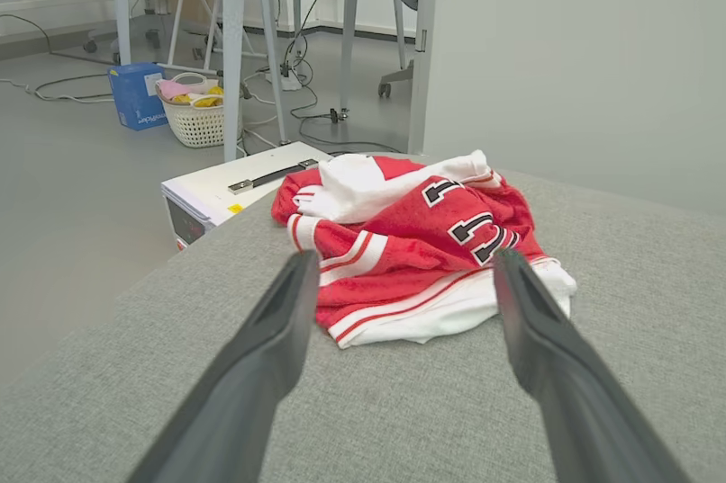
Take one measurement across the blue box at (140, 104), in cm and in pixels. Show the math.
True size ≈ 20.9 cm
Endpoints: (133, 63), (145, 128)
Size in pixels = √((145 - 133)² + (128 - 63)²) = 66 px
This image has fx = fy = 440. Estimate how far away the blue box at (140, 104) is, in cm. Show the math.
Distance = focal length · true size / size in pixels = 440 · 20.9 / 66 = 139.3 cm
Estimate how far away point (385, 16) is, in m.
2.880
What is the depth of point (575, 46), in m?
0.605
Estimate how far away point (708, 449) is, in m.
0.212
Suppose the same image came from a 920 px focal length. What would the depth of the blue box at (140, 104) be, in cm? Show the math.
Distance = focal length · true size / size in pixels = 920 · 20.9 / 66 = 291.3 cm
